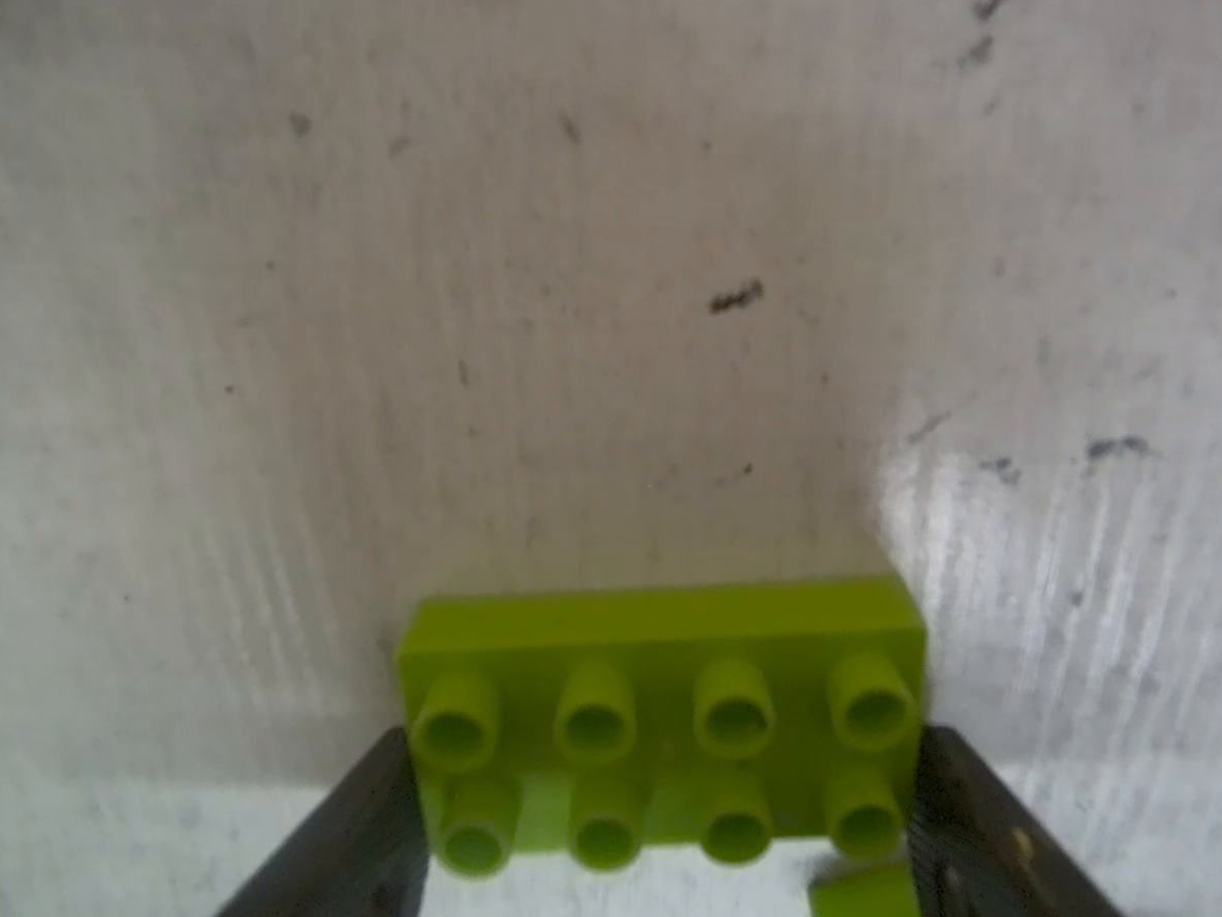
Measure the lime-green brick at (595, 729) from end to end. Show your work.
Physical span ≈ 5.9 cm
Endpoints: (410, 739), (922, 714)
Span in pixels = √((922 − 410)² + (739 − 714)²) = 513 px
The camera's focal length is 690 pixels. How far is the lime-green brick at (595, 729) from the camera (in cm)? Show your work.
Depth = focal length × physical span / span in pixels = 690 × 5.9 / 513 = 7.9 cm
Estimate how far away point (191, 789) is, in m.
0.095
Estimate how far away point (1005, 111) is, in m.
0.070
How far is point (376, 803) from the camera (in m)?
0.079
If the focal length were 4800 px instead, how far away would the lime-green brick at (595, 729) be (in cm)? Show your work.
Depth = focal length × physical span / span in pixels = 4800 × 5.9 / 513 = 55.2 cm
